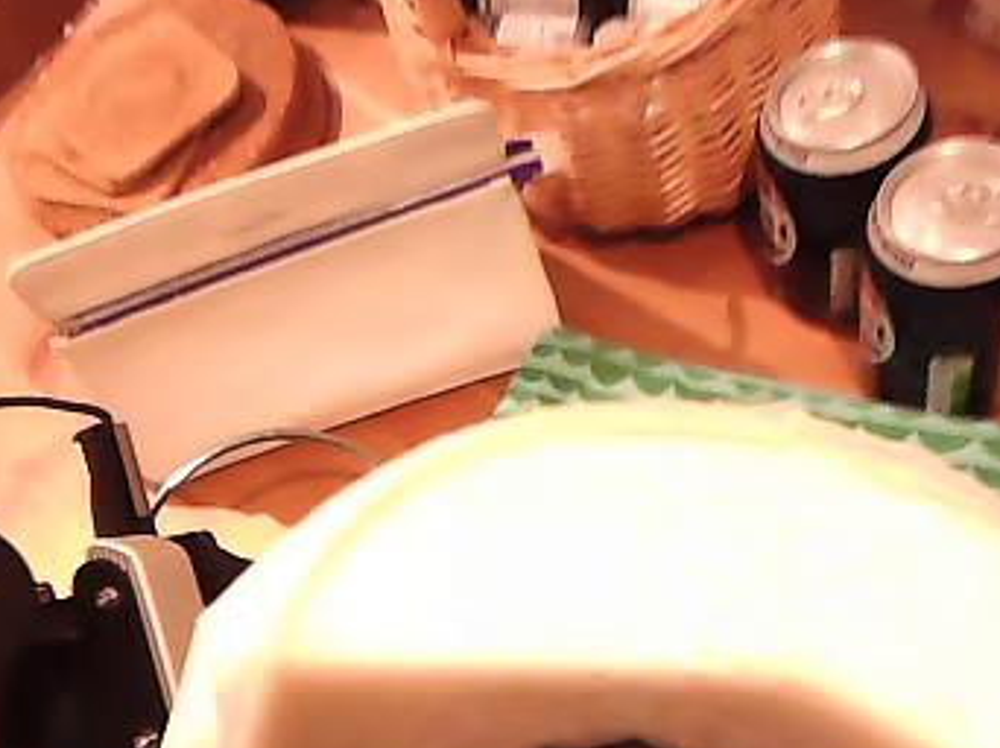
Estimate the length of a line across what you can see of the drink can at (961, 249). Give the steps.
Actual size ~ 10.7 cm
Endpoints: (945, 413), (973, 140)
Apparent size = sqrt((973 - 945)**2 + (413 - 140)**2) = 274 px
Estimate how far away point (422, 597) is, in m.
0.11
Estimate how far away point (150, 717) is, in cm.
39.7
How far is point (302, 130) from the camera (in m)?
0.73
